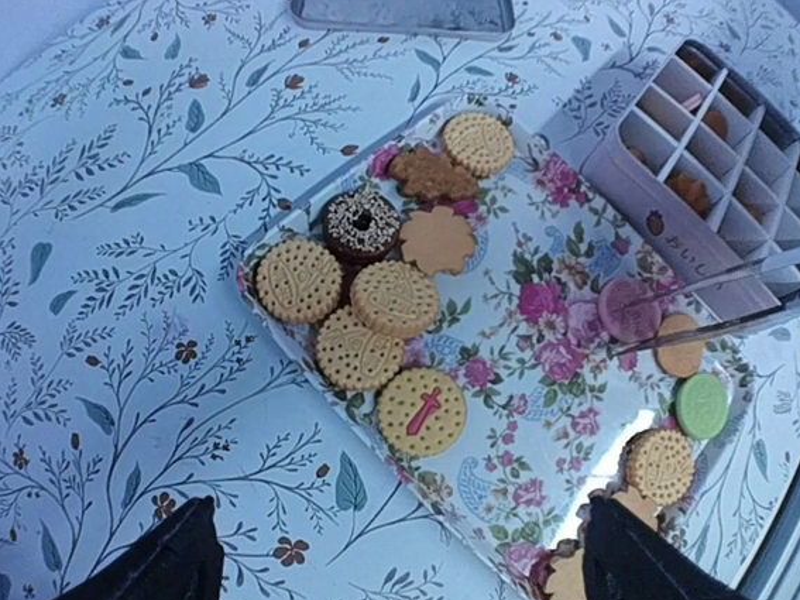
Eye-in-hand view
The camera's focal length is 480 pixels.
Up or down in the image: which way must the floral tray at <556, 408> move to reach the brown cookie at <438, 236>?
=> up
hey, is the floral tray at <556, 408> to the right of the gripper right now? Reply YES or NO.
=> YES
Keeping the gripper fixed, which way in the image must the brown cookie at <438, 236> be moved to line up with it: left or right?
=> left
